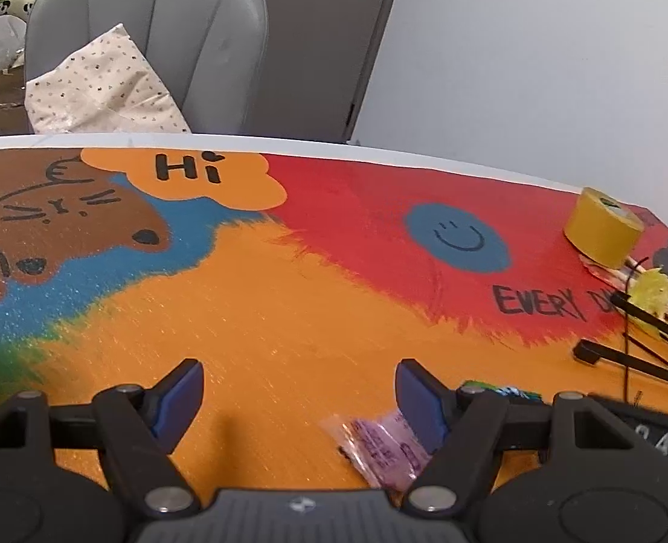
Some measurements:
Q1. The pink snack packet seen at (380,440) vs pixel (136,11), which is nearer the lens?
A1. pink snack packet seen at (380,440)

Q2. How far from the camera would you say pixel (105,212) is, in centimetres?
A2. 26.6

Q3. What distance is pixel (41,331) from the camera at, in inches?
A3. 7.4

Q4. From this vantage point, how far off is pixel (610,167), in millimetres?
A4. 788

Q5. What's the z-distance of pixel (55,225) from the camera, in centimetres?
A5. 24.4

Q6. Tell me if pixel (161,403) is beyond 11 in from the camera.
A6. no

